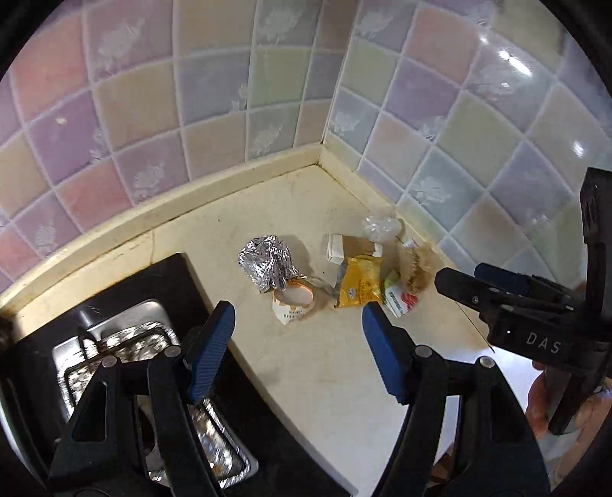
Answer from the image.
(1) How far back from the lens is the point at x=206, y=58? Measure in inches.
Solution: That's 8.8 in.
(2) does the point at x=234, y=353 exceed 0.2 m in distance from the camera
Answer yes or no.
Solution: yes
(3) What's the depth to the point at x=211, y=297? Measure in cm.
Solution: Looks like 29.3 cm.
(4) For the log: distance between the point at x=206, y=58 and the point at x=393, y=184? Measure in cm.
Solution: ~34.1 cm
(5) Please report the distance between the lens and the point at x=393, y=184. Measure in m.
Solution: Around 0.354 m.
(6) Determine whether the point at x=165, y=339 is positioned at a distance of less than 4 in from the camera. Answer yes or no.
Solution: no
